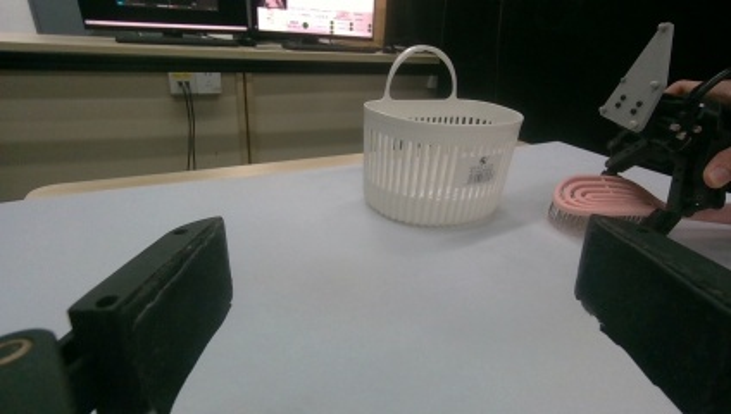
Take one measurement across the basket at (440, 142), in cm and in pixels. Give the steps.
True size ≈ 14.3 cm
Opposite edges: (363, 118), (509, 161)
Size in the image = √((509 - 363)² + (161 - 118)²) = 152 px
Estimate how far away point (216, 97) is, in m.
1.370
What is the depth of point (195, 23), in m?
1.556
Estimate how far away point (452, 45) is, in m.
1.476
